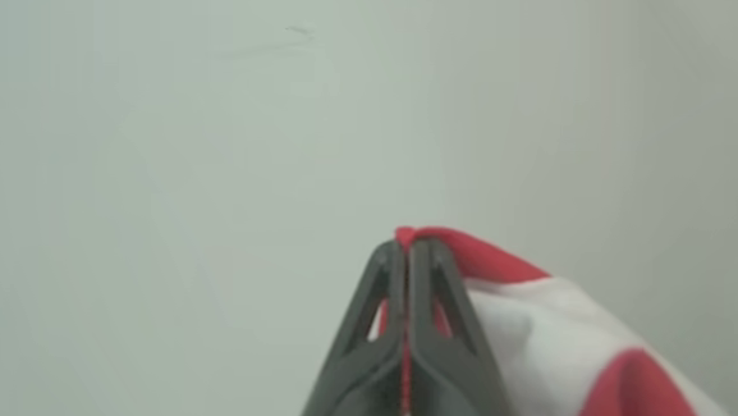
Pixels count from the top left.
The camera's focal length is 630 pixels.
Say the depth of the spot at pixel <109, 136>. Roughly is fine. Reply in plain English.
The spot at pixel <109, 136> sits 0.51 m from the camera.
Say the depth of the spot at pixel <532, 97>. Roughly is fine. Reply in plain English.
The spot at pixel <532, 97> sits 0.77 m from the camera.
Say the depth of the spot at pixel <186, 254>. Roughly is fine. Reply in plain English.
The spot at pixel <186, 254> sits 0.53 m from the camera.
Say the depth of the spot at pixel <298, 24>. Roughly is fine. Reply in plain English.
The spot at pixel <298, 24> sits 0.60 m from the camera.
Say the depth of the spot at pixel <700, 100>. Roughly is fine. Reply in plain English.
The spot at pixel <700, 100> sits 0.99 m from the camera.
